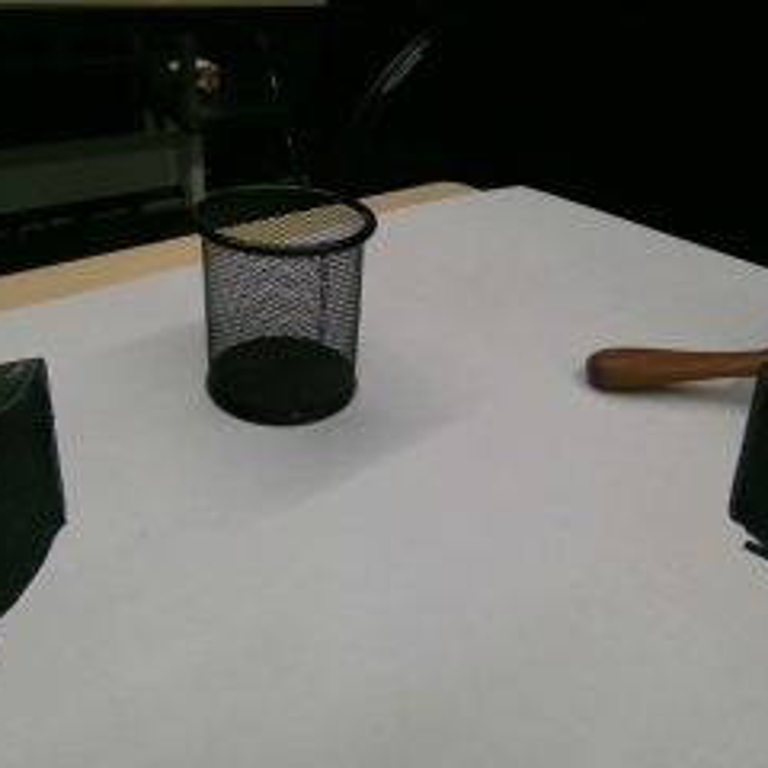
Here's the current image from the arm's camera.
the cup located at (x=286, y=302) measured width - 8 cm.
the cup located at (x=286, y=302) len - 13 cm.
